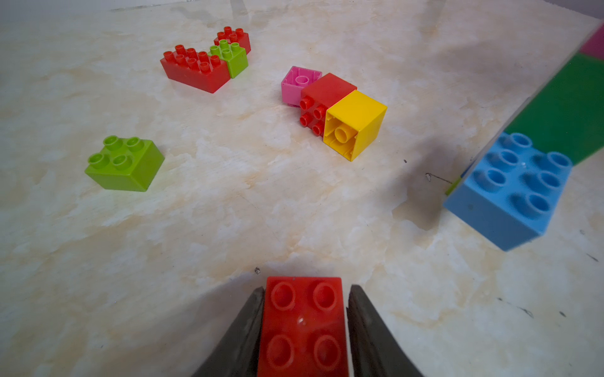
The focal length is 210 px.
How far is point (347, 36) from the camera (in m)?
0.306
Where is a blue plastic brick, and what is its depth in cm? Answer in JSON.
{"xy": [506, 197], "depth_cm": 8.9}
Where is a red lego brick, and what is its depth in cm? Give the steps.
Location: (303, 341)
Edge pixels: (262, 326), (344, 326)
Apparent size = 344 - 262 = 82 px
Actual size: about 3.0 cm
Distance from the camera = focal length * actual size / apparent size = 210 * 3.0 / 82 = 7.7 cm
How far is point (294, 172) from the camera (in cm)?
16.6
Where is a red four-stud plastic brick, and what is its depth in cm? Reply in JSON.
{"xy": [240, 37], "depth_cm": 25.7}
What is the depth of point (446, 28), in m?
0.339
